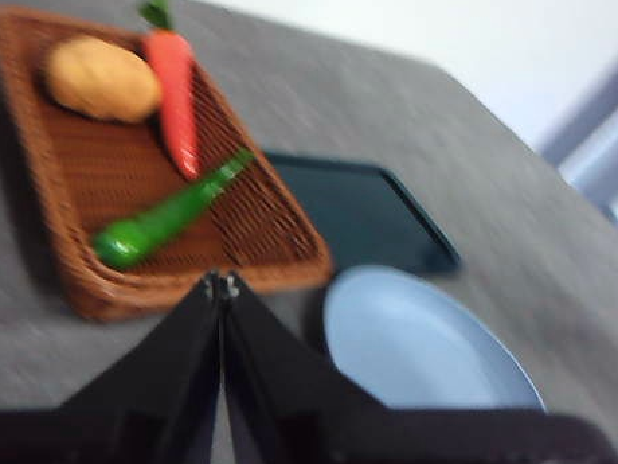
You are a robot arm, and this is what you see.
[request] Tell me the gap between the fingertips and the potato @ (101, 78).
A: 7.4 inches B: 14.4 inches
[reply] B: 14.4 inches
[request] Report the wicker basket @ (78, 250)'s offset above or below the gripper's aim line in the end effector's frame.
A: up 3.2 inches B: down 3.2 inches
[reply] B: down 3.2 inches
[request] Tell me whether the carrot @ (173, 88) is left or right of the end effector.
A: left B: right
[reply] A: left
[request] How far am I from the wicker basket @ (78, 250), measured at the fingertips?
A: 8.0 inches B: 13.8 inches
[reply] A: 8.0 inches
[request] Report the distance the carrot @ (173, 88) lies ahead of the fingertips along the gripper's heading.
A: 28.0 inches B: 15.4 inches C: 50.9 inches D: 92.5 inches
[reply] B: 15.4 inches
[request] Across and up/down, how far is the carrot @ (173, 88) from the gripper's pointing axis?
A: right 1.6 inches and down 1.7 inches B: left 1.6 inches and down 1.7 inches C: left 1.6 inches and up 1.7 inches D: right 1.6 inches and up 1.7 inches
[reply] B: left 1.6 inches and down 1.7 inches
